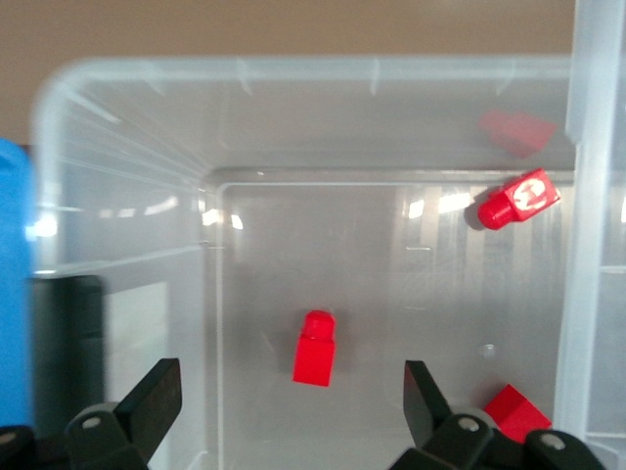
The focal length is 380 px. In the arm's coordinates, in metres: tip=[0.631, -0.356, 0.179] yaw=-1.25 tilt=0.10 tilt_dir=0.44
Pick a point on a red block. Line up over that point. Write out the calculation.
Red block: pixel (315, 349)
Going straight down, the gripper lands at: (306, 314)
Error right in the image ≈ 0.007 m
Error up in the image ≈ -0.026 m
Image right, in the arm's axes = (cos(yaw), sin(yaw)) = (cos(-1.25), sin(-1.25)) = (0.315, -0.949)
Image up, in the arm's axes = (-sin(yaw), cos(yaw)) = (0.949, 0.315)
Move = error right × image right + error up × image up = 0.007 × (0.315, -0.949) + (-0.026) × (0.949, 0.315) = (-0.022, -0.015) m
Target = tip + move = (0.631, -0.356) + (-0.022, -0.015) = (0.609, -0.371) m
Length of the move = √((-0.022)² + (-0.015)²) = 0.027 m
Lined up before moving (within 0.02 m)? 0.027 ≥ 0.02, so no
